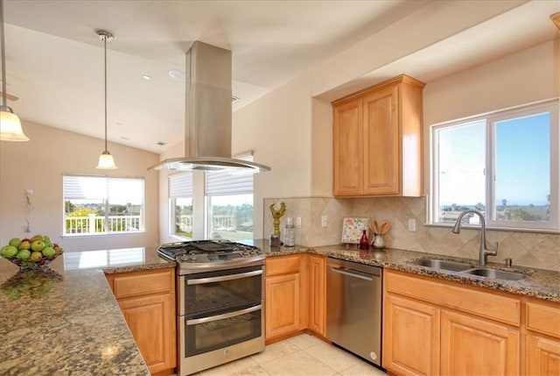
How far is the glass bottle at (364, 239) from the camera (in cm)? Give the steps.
Endpoints: (364, 229), (364, 250)
True size ≈ 19.9 cm
Apparent size = 250 - 229 = 21 px
Focal length ≈ 310 px
Depth = focal length * true size / apparent size = 310 * 19.9 / 21 = 293.8 cm
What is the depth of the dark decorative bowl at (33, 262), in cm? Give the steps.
Endpoints: (4, 257), (62, 254)
True size ≈ 34.8 cm
Apparent size = sqrt((62 - 4)^2 + (257 - 254)^2) = 58 px
Depth = focal length * true size / apparent size = 310 * 34.8 / 58 = 186.0 cm
